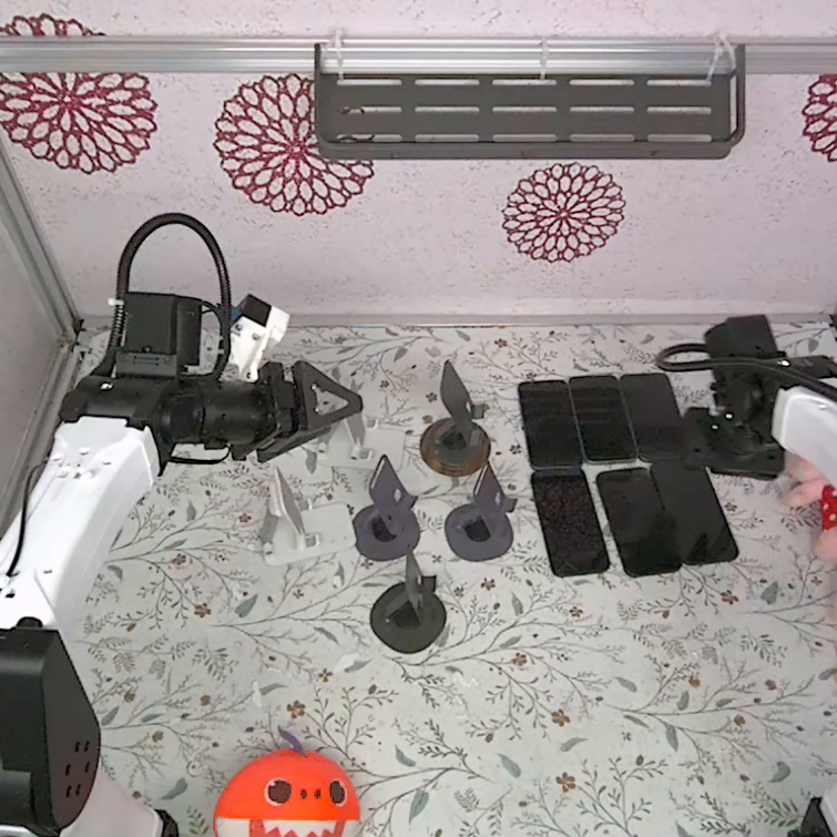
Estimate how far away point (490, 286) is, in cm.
124.9
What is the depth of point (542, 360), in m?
1.195
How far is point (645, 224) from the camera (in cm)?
116.9
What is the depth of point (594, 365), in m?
1.194
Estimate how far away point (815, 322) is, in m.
1.255
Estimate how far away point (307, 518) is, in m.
0.999
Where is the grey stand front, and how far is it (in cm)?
(397, 621), 92.3 cm
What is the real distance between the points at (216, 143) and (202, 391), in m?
0.479
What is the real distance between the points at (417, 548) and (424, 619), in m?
0.126
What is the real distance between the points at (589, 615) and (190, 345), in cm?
54.6
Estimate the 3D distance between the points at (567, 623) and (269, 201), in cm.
67.2
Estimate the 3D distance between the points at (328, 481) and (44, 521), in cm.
56.3
